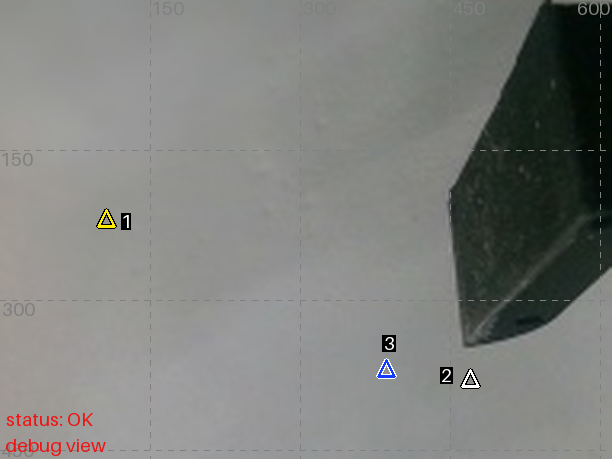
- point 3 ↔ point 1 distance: 7.7 cm
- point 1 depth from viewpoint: 16.3 cm
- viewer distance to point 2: 16.7 cm
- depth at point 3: 16.9 cm
